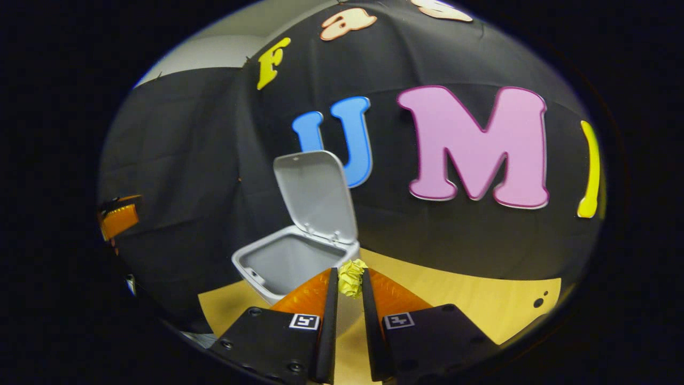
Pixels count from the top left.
Q1. Can you tell me whether the crumpled yellow paper seen at (x=350, y=280) or the surface at (x=334, y=229) is closer to the camera?
A1. The crumpled yellow paper seen at (x=350, y=280).

Q2. whats closer to the camera the lid seen at (x=316, y=195) or the surface at (x=302, y=101)
A2. The lid seen at (x=316, y=195).

Q3. How far away from the viewer does the surface at (x=263, y=270) sit? Answer in m.
A3. 0.347 m.

Q4. Estimate the distance between the camera and the surface at (x=351, y=252). Answer in m.
A4. 0.285 m.

Q5. Length of the straight line joining the lid seen at (x=316, y=195) and the crumpled yellow paper seen at (x=350, y=280)? Answer in m.
A5. 0.215 m.

